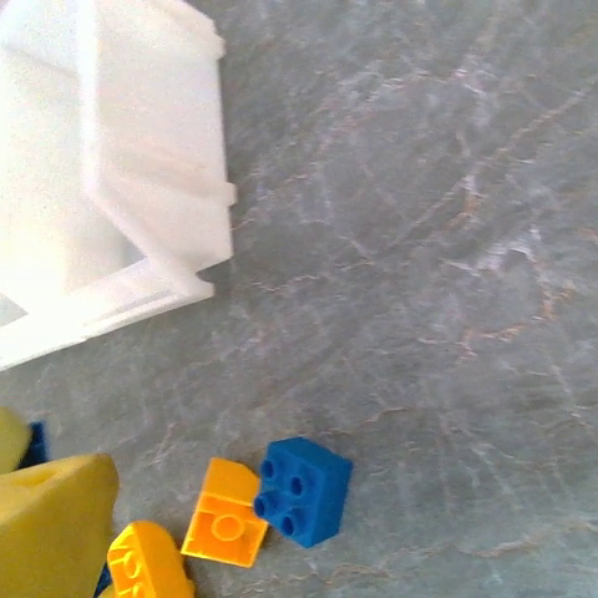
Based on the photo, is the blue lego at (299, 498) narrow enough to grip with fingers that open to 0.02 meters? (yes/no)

No

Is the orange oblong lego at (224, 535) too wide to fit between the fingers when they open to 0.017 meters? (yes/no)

Yes

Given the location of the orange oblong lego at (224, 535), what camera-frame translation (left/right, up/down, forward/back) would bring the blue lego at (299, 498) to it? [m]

Left by 0.037 meters / down by 0.029 meters / forward by 0.029 meters

